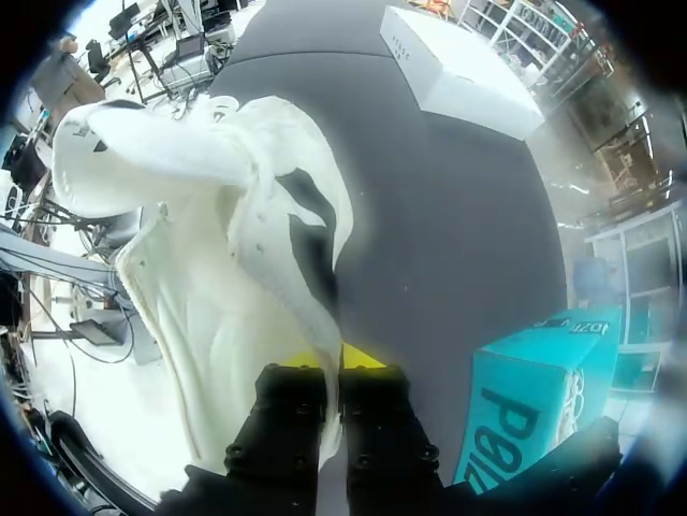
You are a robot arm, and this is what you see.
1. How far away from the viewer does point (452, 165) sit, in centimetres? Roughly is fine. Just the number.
30
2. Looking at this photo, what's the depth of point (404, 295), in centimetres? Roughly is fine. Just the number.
26
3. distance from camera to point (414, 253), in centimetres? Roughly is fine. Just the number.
27
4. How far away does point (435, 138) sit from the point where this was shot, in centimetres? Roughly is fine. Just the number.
30
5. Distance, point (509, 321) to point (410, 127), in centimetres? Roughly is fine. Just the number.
34
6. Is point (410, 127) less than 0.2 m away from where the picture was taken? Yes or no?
No
